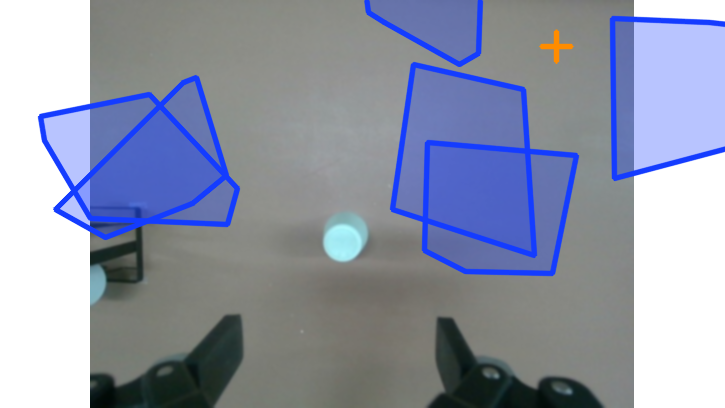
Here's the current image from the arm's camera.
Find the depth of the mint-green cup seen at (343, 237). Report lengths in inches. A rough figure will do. 19
